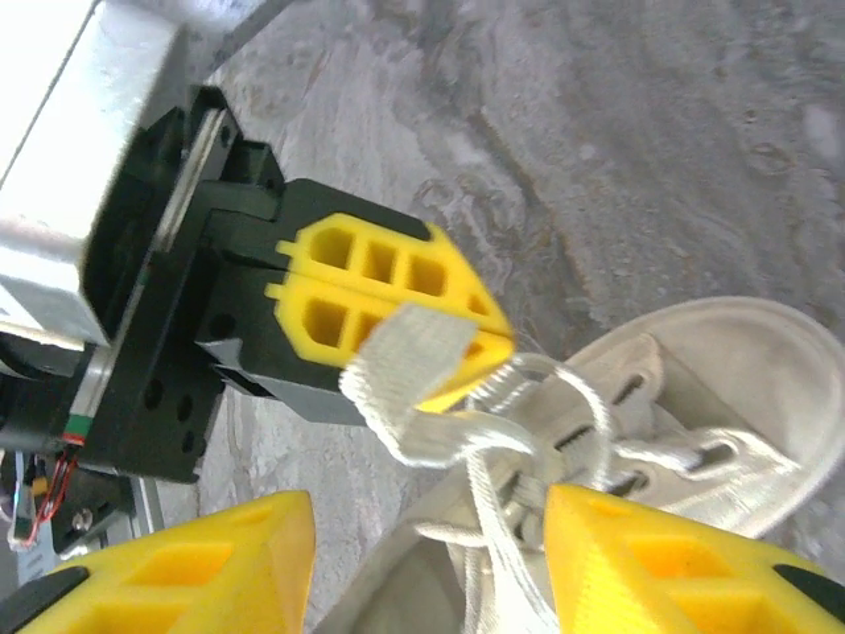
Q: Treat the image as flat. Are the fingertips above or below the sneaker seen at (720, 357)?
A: In the image, the fingertips are below the sneaker seen at (720, 357).
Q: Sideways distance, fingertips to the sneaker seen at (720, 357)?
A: The lateral move that lines the hand up with the sneaker seen at (720, 357) is 111 mm to the right.
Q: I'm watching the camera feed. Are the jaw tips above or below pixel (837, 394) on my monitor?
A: In the photo, the jaw tips are below pixel (837, 394).
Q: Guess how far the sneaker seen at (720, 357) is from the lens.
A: The sneaker seen at (720, 357) has a depth from the camera of 194 mm.
